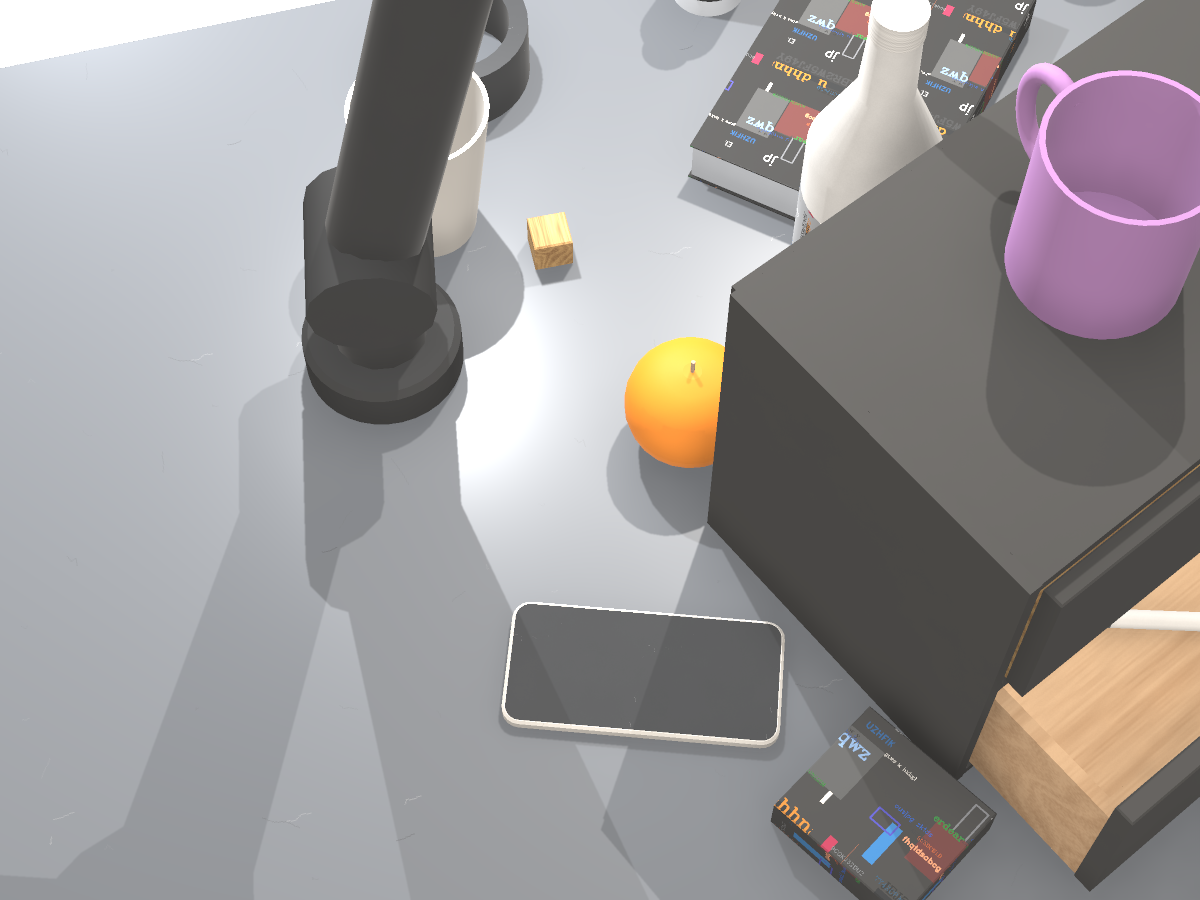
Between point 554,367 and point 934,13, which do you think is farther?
point 934,13

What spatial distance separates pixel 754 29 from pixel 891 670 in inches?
19.69

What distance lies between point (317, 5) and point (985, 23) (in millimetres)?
451

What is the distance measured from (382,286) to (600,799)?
0.309 metres

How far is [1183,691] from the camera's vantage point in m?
1.223

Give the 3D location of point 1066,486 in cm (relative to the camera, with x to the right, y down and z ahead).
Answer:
(22.0, 1.7, 102.0)

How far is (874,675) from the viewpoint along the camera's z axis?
1208 millimetres

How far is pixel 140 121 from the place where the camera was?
4.694 feet

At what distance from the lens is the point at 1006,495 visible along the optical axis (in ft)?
3.337

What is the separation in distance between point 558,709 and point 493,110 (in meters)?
0.425

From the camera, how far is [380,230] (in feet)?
3.851

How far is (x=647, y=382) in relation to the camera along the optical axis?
1.259 meters

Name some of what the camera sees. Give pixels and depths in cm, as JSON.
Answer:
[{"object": "cube", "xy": [550, 240], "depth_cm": 135.6}, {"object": "box", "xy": [882, 814], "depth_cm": 117.0}]

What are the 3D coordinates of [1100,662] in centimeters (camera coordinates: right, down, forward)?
(28.5, 12.1, 123.2)

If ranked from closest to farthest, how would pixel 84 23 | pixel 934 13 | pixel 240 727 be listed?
pixel 240 727, pixel 934 13, pixel 84 23

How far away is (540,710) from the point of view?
4.001 feet

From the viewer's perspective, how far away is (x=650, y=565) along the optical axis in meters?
1.273

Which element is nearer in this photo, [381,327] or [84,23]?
[381,327]
